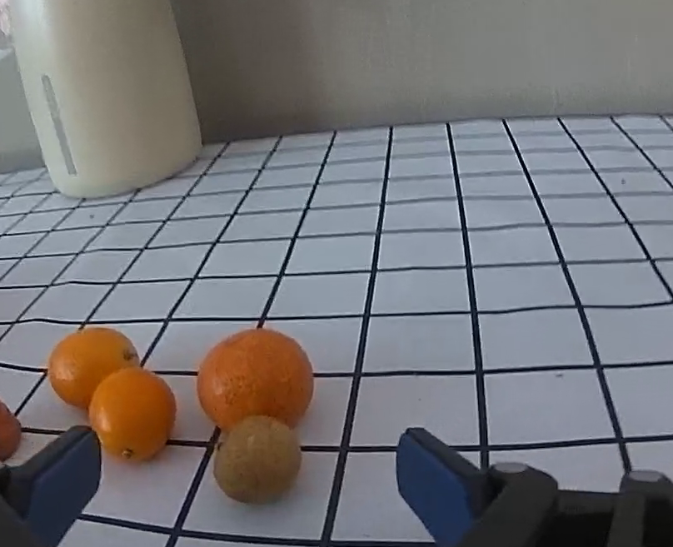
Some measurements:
(1) What is the depth value of the surface at x=332, y=302, in centimeters? Return JSON.
Solution: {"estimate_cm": 28.4}
(2) distance camera the surface at x=24, y=416
Use centimeters. Return JSON.
Solution: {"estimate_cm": 23.2}
(3) Please report the distance between the lens and the surface at x=145, y=281. Use centimeters. Return JSON.
Solution: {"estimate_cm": 32.5}
